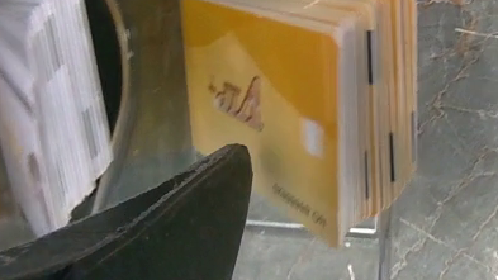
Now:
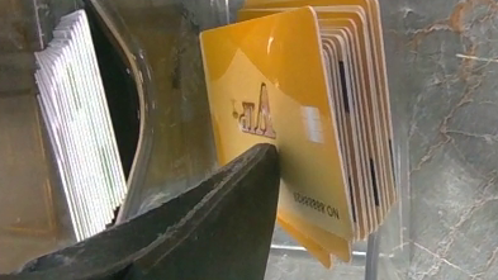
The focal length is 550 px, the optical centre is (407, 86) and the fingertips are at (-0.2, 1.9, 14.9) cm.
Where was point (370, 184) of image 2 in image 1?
[387, 159]
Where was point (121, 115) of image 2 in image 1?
[110, 75]
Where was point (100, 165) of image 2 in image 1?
[82, 128]
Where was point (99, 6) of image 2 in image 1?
out of view
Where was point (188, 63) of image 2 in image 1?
[170, 26]
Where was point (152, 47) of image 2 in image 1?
[137, 5]
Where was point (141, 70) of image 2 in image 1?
[126, 27]
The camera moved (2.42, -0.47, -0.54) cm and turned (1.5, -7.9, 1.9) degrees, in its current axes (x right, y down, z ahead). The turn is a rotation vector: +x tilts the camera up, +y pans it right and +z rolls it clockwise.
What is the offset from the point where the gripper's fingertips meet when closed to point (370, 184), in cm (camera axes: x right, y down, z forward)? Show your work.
Match in image 1: (387, 159)
Lens distortion: small
Corrected for the turn = (387, 159) rotated by (-1.5, 7.9, -1.9) degrees = (466, 173)
Disparity in x = 466 − 370 = 96 px
Pixels from centre = 466 − 407 = 59 px
Depth = (focal length × move right − pixels from centre × move ahead) / disparity = (550 × 2.42 − 59 × (-0.54)) / 96 = (1331 − (-31.86)) / 96 = 1362.86 / 96 = 14.2 cm
Right of the camera = (x − centre x) × depth / focal length = (370 − 407) × 14.2 / 550 = -1.0 cm
Down from the camera = (y − centre y) × depth / focal length = (184 − 86) × 14.2 / 550 = 2.5 cm
From the fingertips = (right, down, depth) − fingertips = (-1.0, 2.5, 14.2) − (-0.2, 1.9, 14.9) = (-0.8, 0.6, -0.7) cm
Is that point where the fingertips would close? yes
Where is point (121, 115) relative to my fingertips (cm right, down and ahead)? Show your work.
Match in image 1: (110, 75)
Lens distortion: small
Corrected for the turn = (110, 75) rotated by (-1.5, 7.9, -1.9) degrees = (202, 98)
Disparity in x = 202 − 121 = 81 px
Pixels from centre = 202 − 407 = -205 px
Depth = (focal length × move right − pixels from centre × move ahead) / disparity = (550 × 2.42 − (-205) × (-0.54)) / 81 = (1331 − 110.7) / 81 = 1220.3 / 81 = 15.1 cm
Right of the camera = (x − centre x) × depth / focal length = (121 − 407) × 15.1 / 550 = -7.9 cm
Down from the camera = (y − centre y) × depth / focal length = (115 − 86) × 15.1 / 550 = 0.8 cm
From the fingertips = (right, down, depth) − fingertips = (-7.9, 0.8, 15.1) − (-0.2, 1.9, 14.9) = (-7.7, -1.1, 0.2) cm
Is that point where the fingertips would close? no
